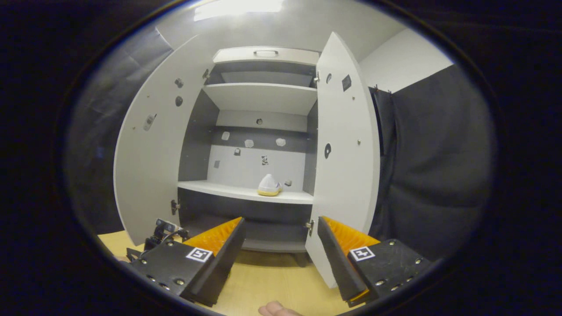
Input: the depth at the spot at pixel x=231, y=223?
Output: 122 mm.
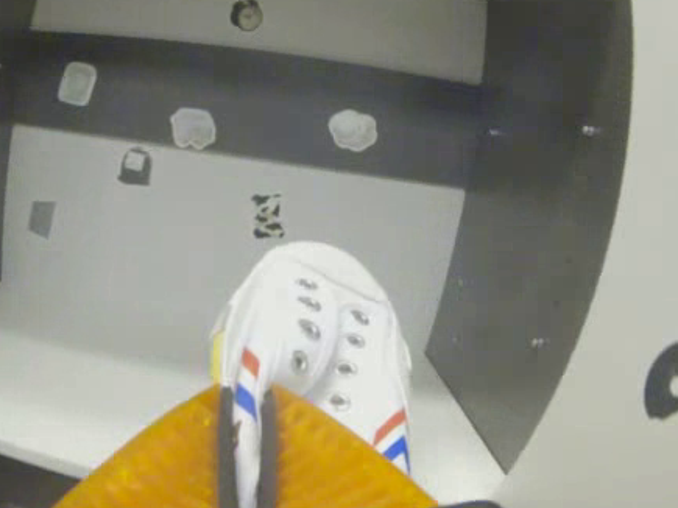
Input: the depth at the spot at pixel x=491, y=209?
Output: 426 mm.
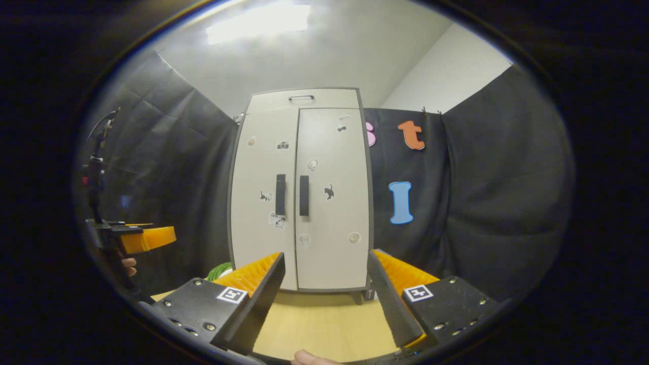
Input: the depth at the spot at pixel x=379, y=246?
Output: 1003 mm.
